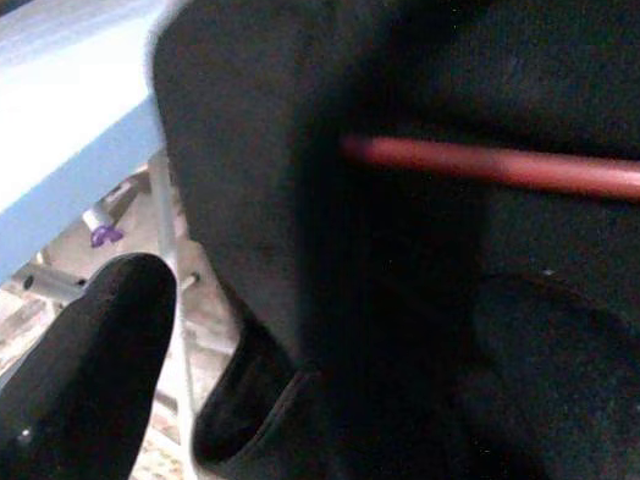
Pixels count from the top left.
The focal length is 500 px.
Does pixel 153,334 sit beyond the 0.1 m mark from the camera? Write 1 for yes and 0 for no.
0

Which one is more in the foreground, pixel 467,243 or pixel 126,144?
Pixel 467,243.

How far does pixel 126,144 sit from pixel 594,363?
0.355 m.

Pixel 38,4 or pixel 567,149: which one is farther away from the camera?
Pixel 38,4.

